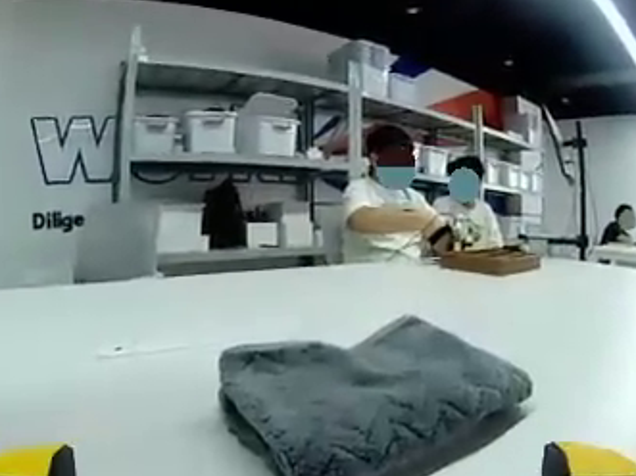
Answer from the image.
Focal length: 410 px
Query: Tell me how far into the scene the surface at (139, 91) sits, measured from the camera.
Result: 248.0 cm, roughly.
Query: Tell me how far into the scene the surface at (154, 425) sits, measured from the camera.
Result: 29.7 cm, roughly.
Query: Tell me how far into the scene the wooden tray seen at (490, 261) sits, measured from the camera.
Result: 121.9 cm, roughly.
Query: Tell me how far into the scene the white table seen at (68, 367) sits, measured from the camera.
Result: 39.7 cm, roughly.
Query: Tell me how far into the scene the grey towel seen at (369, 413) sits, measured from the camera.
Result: 25.1 cm, roughly.
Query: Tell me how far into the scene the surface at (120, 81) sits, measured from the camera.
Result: 248.5 cm, roughly.
